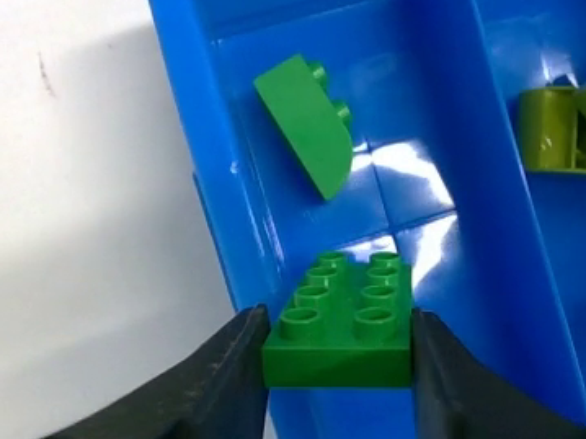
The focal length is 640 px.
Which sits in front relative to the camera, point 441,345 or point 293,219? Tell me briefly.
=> Point 441,345 is closer.
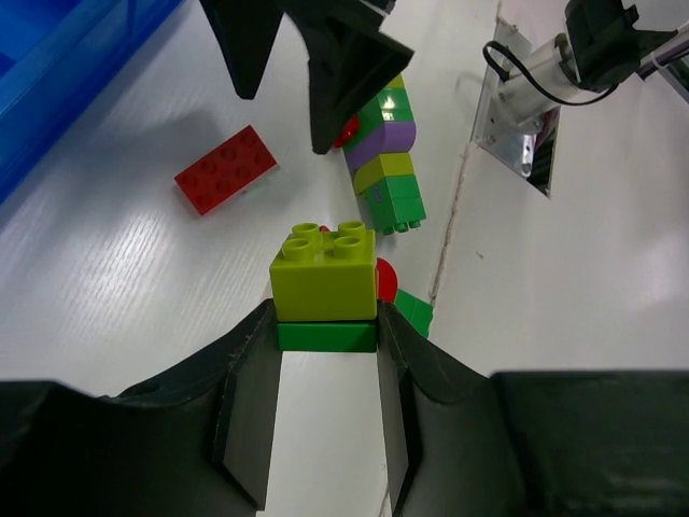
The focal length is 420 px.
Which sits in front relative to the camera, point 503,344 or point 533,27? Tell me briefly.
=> Point 503,344 is closer.
